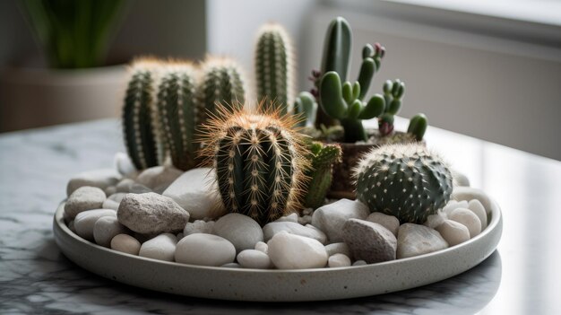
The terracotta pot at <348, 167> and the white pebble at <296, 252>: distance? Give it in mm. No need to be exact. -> 222 mm
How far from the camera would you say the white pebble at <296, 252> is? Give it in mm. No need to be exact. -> 930 mm
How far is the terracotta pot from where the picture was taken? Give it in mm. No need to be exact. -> 1138 mm
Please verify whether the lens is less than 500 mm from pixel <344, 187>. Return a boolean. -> false
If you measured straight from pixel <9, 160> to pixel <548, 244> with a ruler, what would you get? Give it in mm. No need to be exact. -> 626 mm
